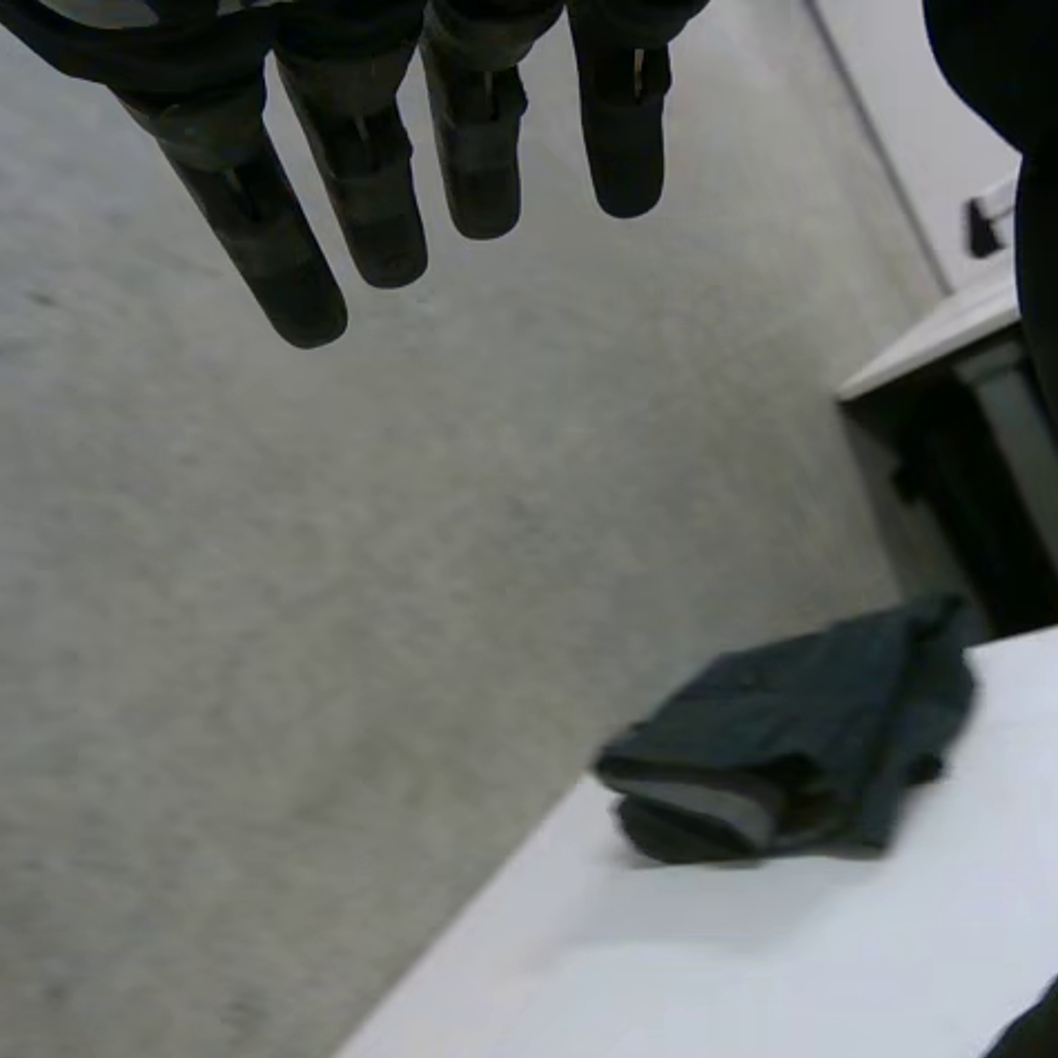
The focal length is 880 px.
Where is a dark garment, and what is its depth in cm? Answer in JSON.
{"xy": [794, 747], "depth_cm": 52.5}
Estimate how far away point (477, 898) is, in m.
0.765
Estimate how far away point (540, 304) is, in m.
1.107
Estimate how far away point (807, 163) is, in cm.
201.3
